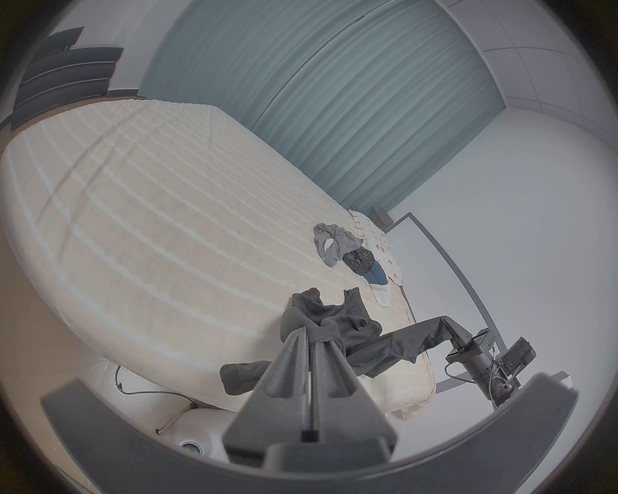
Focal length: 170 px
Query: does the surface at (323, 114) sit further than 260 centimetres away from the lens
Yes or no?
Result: No.
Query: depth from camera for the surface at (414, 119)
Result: Around 120.5 centimetres.
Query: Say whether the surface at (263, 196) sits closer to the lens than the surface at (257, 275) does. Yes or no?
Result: No.
